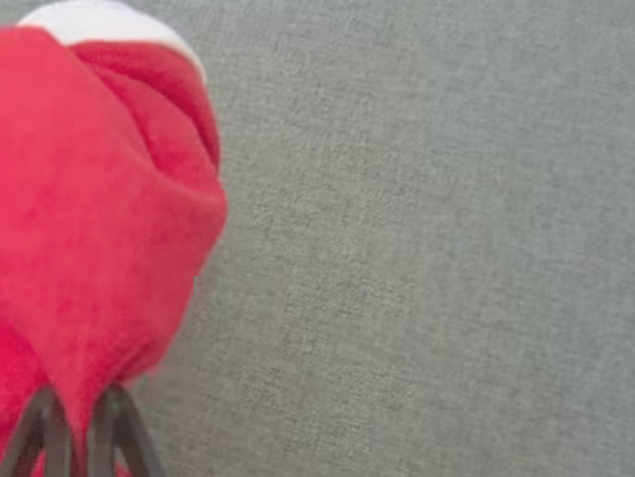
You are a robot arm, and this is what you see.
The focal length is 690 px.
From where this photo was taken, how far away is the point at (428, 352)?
0.222 metres
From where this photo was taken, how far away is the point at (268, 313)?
0.218 metres
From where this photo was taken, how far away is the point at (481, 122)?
0.261 metres
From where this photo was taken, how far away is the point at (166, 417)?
0.199 metres
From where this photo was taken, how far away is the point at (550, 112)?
0.268 metres
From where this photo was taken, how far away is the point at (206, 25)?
0.263 metres
